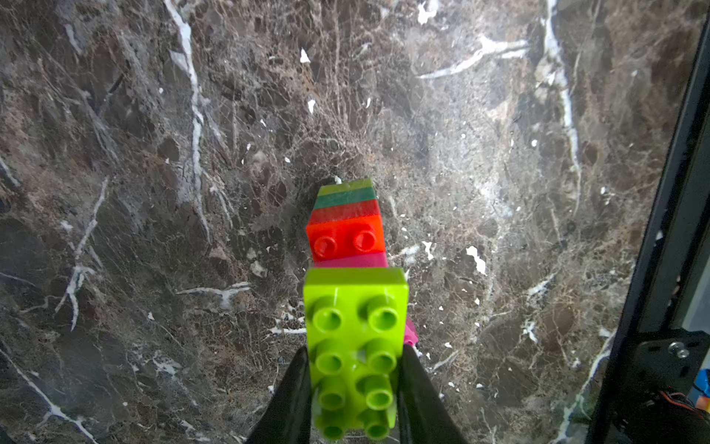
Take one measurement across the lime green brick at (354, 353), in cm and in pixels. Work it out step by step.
Real size ≈ 2.9 cm
Edges: (308, 354), (401, 353)
Size in the image = √((401 - 308)² + (354 - 353)²) = 93 px
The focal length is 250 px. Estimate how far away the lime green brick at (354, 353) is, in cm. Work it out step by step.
Distance from the camera = focal length × real size / size in the image = 250 × 2.9 / 93 = 7.8 cm
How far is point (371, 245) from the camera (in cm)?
10.1
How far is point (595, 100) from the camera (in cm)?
17.4
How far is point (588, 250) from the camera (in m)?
0.214
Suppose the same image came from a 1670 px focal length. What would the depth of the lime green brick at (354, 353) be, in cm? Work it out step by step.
Distance from the camera = focal length × real size / size in the image = 1670 × 2.9 / 93 = 52.1 cm
